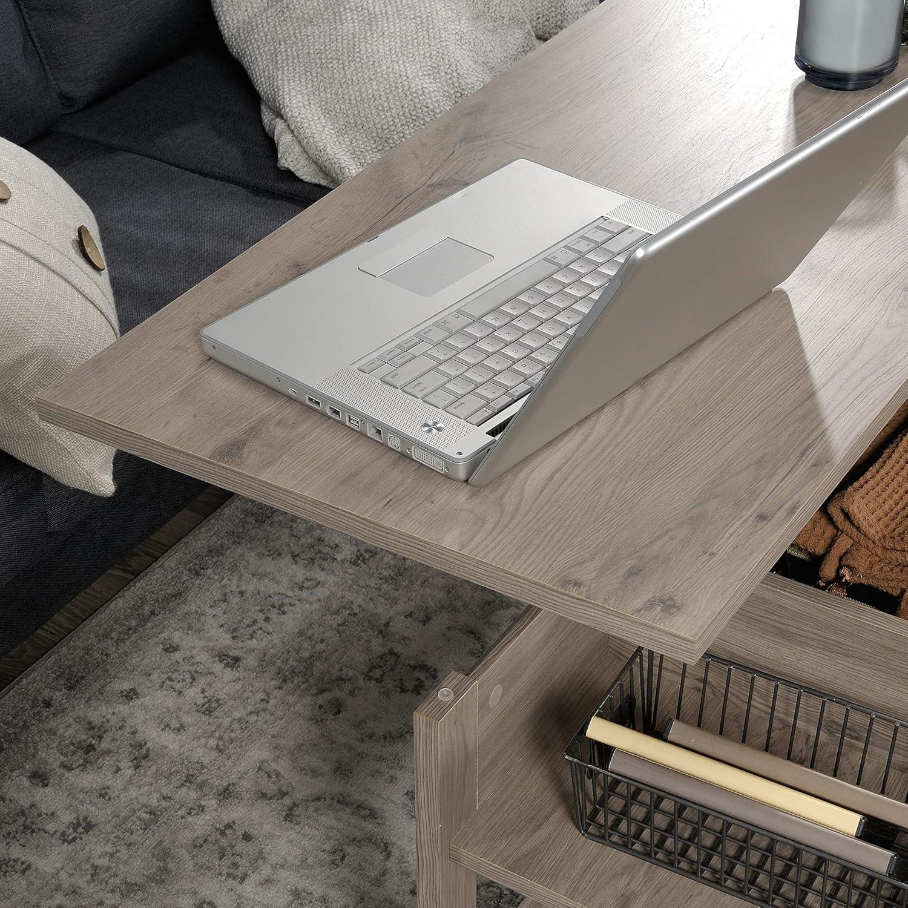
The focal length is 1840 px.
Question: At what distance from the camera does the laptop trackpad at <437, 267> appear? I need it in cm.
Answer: By my estimate, the laptop trackpad at <437, 267> is 141 centimeters from the camera.

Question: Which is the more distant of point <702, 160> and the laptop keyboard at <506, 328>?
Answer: Checking point <702, 160> against the laptop keyboard at <506, 328>, the farther from the camera turns out to be point <702, 160>.

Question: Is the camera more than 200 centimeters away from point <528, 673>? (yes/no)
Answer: no

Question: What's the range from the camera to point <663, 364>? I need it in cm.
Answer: Seen from the camera, point <663, 364> lies at a depth of 134 centimeters.

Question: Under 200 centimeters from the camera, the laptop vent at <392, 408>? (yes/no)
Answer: yes

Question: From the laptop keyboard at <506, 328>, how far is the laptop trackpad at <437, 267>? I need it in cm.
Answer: distance from the laptop keyboard at <506, 328> to the laptop trackpad at <437, 267> is roughly 11 centimeters

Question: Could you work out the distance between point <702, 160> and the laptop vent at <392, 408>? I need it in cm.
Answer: The distance of point <702, 160> from the laptop vent at <392, 408> is about 43 centimeters.

